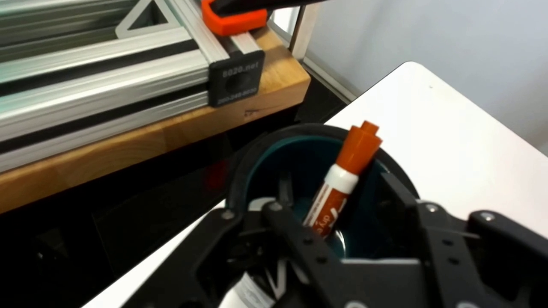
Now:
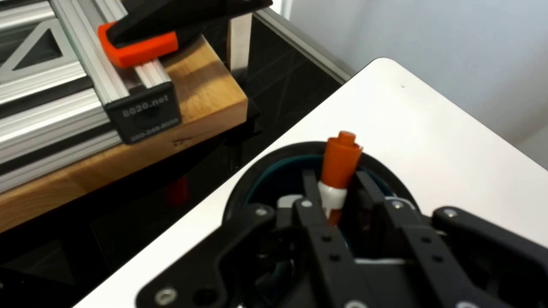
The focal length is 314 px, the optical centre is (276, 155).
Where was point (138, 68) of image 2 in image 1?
[233, 37]
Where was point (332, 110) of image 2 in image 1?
[370, 103]
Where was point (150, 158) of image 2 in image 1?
[224, 125]
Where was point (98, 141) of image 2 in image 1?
[192, 99]
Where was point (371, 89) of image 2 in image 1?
[404, 88]
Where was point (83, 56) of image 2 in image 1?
[186, 23]
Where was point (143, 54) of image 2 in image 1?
[240, 25]
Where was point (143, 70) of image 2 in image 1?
[237, 40]
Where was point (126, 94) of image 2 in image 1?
[227, 56]
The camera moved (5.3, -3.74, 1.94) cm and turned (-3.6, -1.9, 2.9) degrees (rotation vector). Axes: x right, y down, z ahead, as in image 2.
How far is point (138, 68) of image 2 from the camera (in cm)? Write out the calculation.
Same point in image 1: (233, 37)
Lens distortion: small
Without the rotation = (233, 37) rotated by (3.6, 1.9, -2.9) degrees = (236, 17)
Disparity in x = 236 - 138 = 98 px
Pixels from centre = 236 - 276 = -40 px
Depth = (focal length * move right - pixels from centre * move ahead) / disparity = (314 * 5.3 - (-40) * 1.94) / 98 = (1664.2 - (-77.6)) / 98 = 1741.8 / 98 = 17.8 cm
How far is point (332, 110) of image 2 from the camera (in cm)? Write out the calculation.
Same point in image 1: (370, 103)
Lens distortion: small
Without the rotation = (370, 103) rotated by (3.6, 1.9, -2.9) degrees = (379, 77)
Disparity in x = 379 - 332 = 47 px
Pixels from centre = 379 - 276 = 103 px
Depth = (focal length * move right - pixels from centre * move ahead) / disparity = (314 * 5.3 - 103 * 1.94) / 47 = (1664.2 - 199.82) / 47 = 1464.38 / 47 = 31.2 cm
